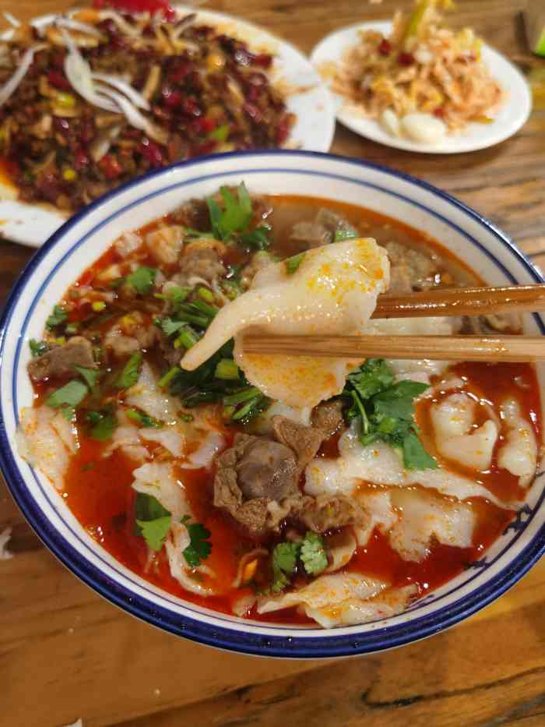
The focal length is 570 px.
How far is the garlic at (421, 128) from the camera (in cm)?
35.6
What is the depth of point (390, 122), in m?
0.350
